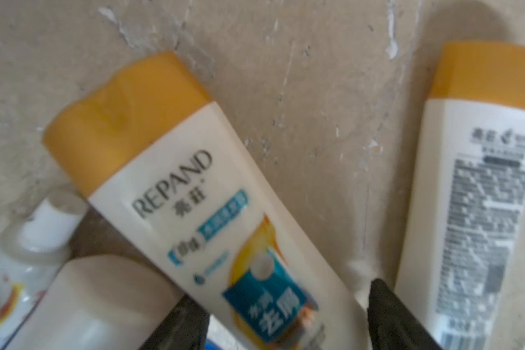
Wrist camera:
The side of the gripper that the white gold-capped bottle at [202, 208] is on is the left.
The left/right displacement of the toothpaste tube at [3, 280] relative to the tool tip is 8 cm to the left.
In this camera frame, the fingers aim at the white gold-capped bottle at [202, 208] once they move up.
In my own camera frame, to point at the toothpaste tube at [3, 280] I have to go up.
